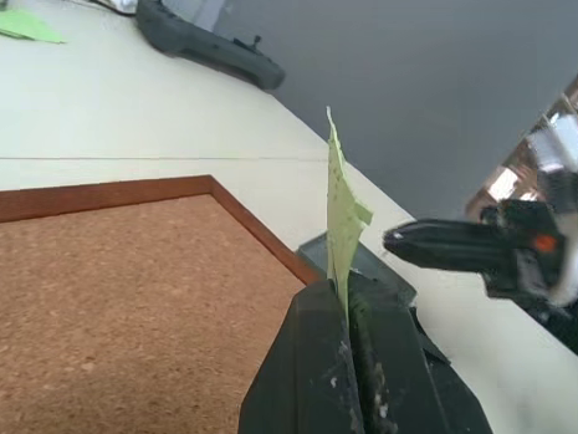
- the point at x=147, y=241 range from camera: 0.256 m.
- the point at x=332, y=376 observed depth: 0.062 m.
- the point at x=569, y=267 depth estimate: 0.262 m.
- the point at x=76, y=312 camera range: 0.192 m.
- dist the point at x=250, y=220 to the point at x=177, y=305: 0.119 m.
